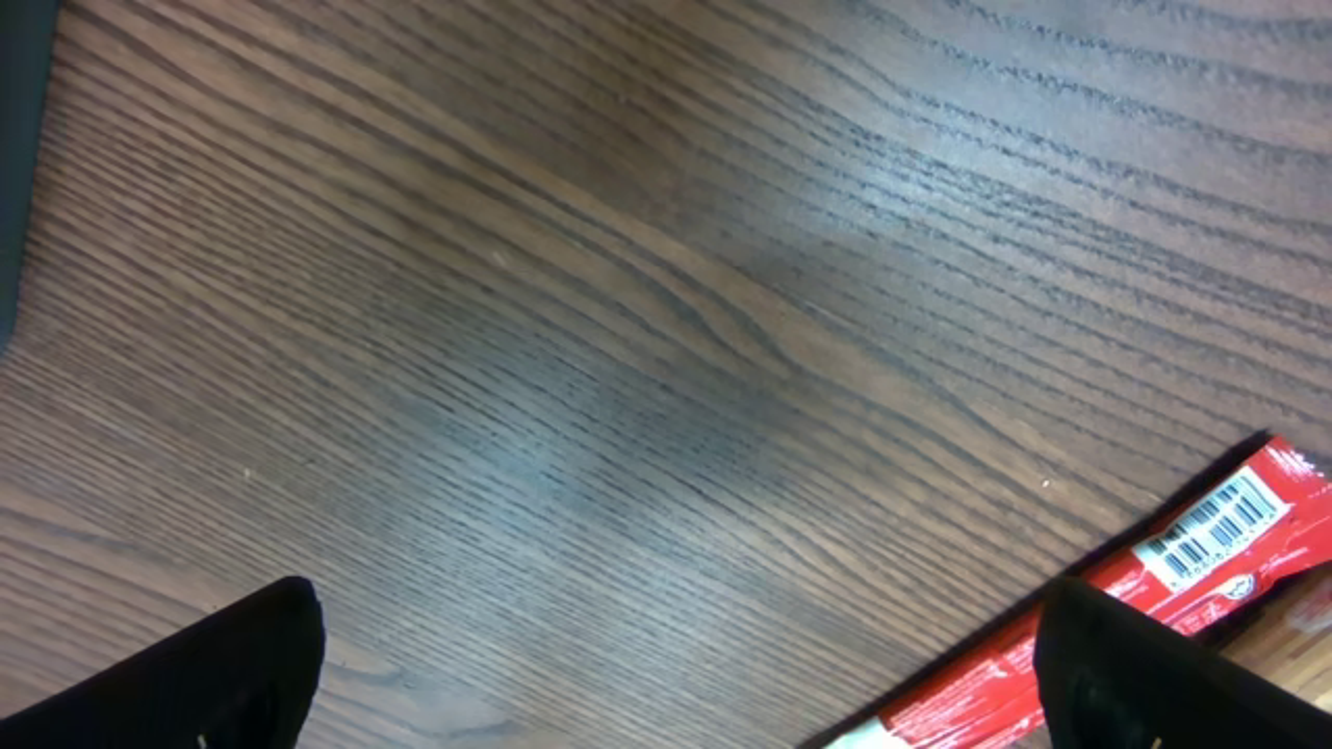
### how long is the small barcode actually, not in the image
Measure in m. Round it.
Approximately 0.03 metres.

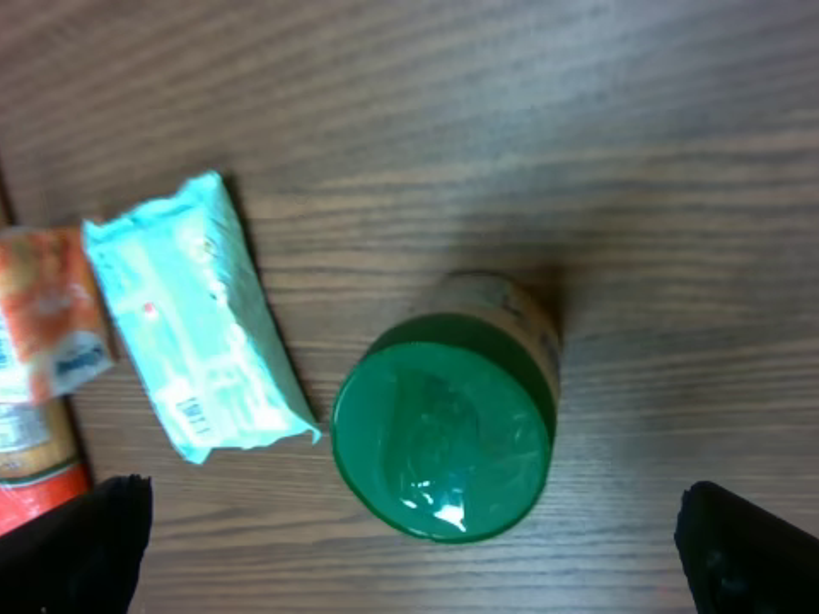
### how long is the teal plastic tissue pack actually, not in the image
Measure in m. Round it.
Approximately 0.12 metres.

